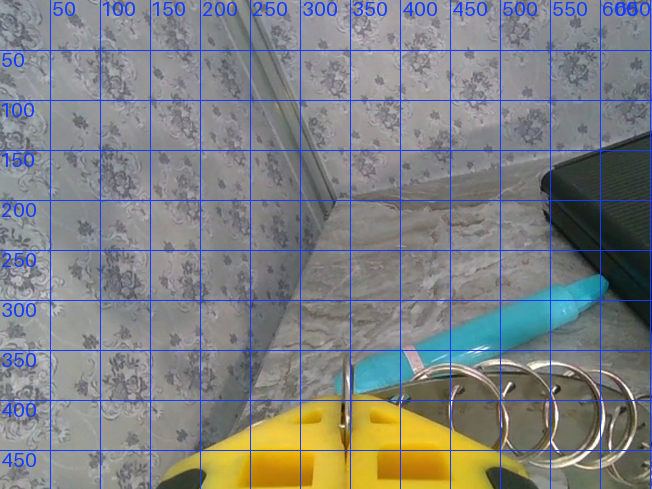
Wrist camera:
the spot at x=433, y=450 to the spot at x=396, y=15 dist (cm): 56.9
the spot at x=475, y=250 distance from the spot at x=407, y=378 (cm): 19.4
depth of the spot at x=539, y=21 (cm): 50.3
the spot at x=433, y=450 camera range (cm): 6.9
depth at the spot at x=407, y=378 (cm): 33.8
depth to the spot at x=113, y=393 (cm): 35.3
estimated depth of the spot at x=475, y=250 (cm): 47.6
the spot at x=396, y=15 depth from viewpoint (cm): 54.2
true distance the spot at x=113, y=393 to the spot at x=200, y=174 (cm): 23.7
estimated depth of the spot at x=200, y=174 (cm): 48.6
